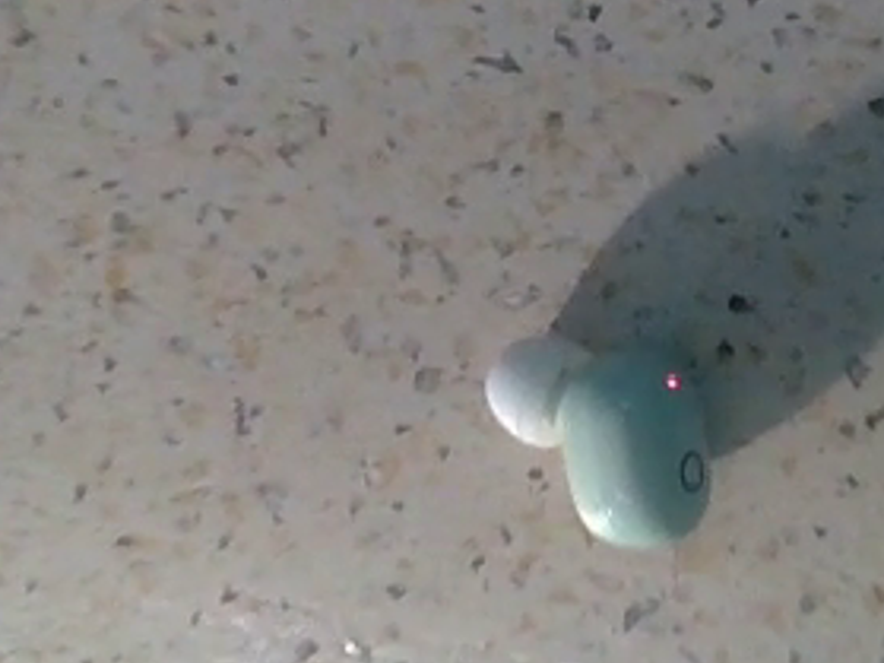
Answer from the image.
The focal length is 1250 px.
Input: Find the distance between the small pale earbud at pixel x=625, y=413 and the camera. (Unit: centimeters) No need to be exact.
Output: 13 cm
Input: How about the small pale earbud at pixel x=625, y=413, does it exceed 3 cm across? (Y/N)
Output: N
